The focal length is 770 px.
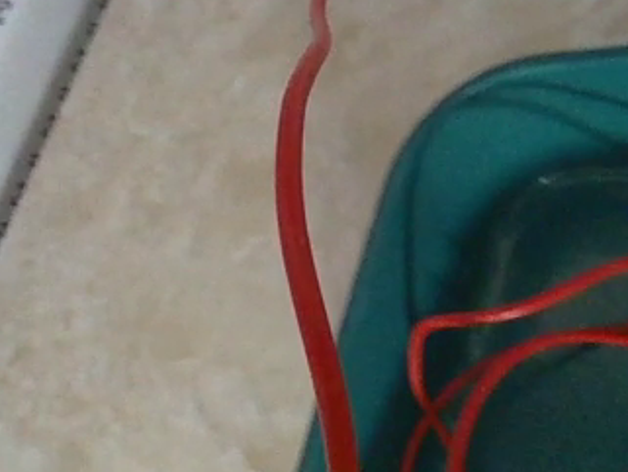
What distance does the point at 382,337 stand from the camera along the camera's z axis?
260 mm

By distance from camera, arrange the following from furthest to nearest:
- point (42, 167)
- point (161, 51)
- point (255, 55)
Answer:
point (42, 167)
point (161, 51)
point (255, 55)

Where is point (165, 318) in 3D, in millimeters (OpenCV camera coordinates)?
(-77, 43, 405)

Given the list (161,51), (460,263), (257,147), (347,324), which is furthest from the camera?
(161,51)

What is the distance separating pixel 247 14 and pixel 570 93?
10.31 inches

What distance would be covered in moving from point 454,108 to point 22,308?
33.7cm

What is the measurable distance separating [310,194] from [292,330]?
6.8cm

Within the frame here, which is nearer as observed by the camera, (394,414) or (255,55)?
(394,414)

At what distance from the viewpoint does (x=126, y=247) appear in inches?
17.62

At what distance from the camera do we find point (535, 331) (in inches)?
10.92

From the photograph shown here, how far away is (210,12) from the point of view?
19.10 inches

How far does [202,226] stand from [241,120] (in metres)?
0.063

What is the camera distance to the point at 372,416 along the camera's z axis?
258 millimetres

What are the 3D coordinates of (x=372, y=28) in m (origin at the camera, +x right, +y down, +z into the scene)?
(0.030, -0.105, 0.392)

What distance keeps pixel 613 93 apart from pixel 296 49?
0.217 m

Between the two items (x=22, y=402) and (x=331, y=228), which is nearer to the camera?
(x=331, y=228)

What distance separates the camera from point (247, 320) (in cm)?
37.0

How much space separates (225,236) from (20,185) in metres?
0.286

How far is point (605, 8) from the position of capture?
1.031 ft

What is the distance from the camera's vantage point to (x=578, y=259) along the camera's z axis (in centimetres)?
27.8

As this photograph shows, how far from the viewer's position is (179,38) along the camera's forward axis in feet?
1.628

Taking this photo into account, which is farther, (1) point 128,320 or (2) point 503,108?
(1) point 128,320

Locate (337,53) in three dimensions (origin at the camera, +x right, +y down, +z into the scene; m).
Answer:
(0.012, -0.094, 0.401)
